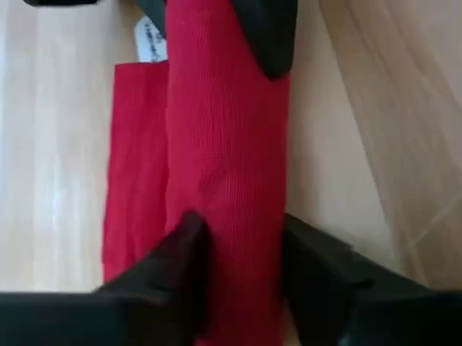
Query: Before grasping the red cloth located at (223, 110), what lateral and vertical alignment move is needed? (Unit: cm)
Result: 0.6 centimeters left, 4.2 centimeters up
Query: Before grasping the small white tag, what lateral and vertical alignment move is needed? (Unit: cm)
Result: 4.0 centimeters left, 6.6 centimeters up
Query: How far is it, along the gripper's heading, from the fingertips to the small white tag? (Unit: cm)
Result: 7.8 centimeters
